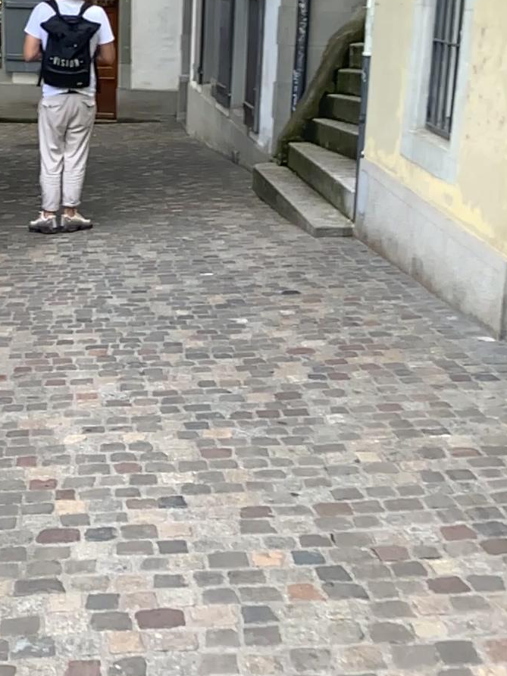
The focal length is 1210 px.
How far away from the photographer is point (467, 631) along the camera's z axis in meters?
2.81

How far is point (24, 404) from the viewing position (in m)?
4.49

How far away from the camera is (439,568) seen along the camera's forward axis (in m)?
3.12

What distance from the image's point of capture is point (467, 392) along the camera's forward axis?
4528 mm

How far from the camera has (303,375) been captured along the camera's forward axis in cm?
476

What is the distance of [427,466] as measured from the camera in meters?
3.82

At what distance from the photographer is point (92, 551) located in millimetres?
3221

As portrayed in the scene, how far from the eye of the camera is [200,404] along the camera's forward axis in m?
4.46
